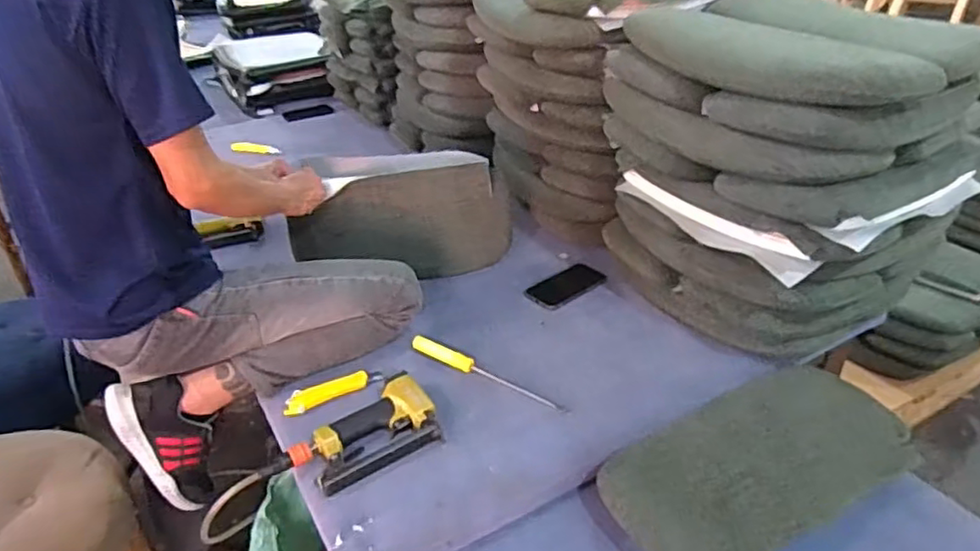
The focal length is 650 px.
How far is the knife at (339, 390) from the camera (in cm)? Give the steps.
Edge pixels: (284, 408), (383, 374)
Real size parallel to the image plane: about 16.6 cm
Size in pixels = sqrt((383 - 284)^2 + (408 - 374)^2) = 105 px
Distance = focal length * real size / size in pixels = 650 * 16.6 / 105 = 102.8 cm
